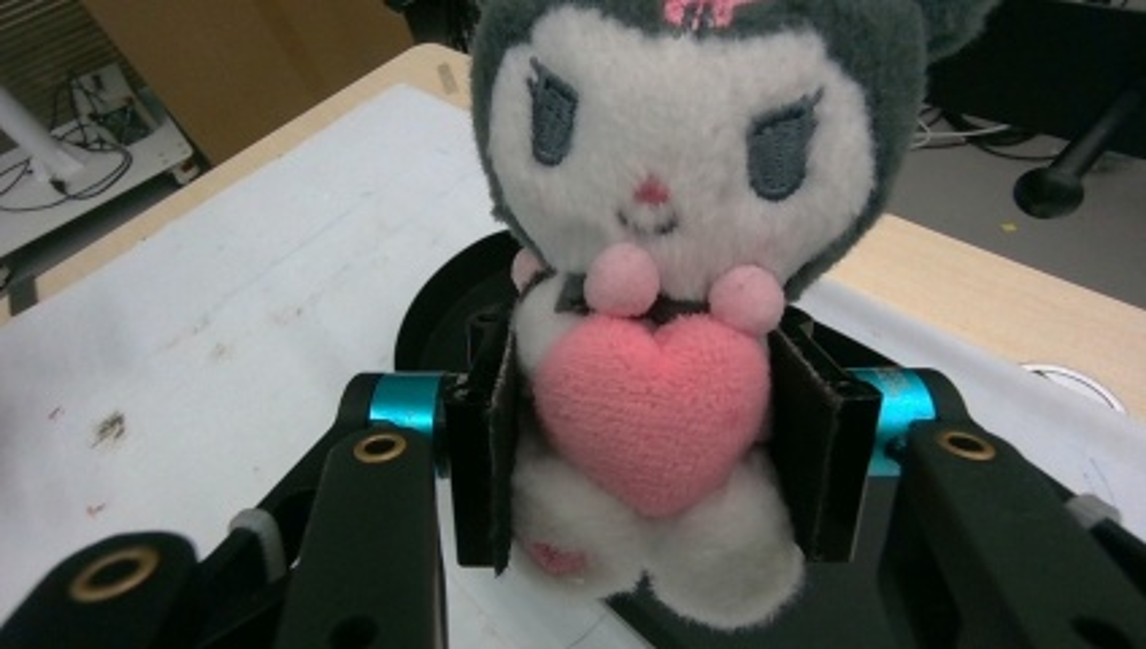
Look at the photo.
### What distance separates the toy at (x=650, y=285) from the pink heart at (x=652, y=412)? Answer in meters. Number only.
0.017

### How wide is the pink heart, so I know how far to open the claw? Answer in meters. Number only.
0.028

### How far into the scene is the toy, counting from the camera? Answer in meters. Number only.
0.078

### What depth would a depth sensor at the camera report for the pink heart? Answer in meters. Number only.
0.074

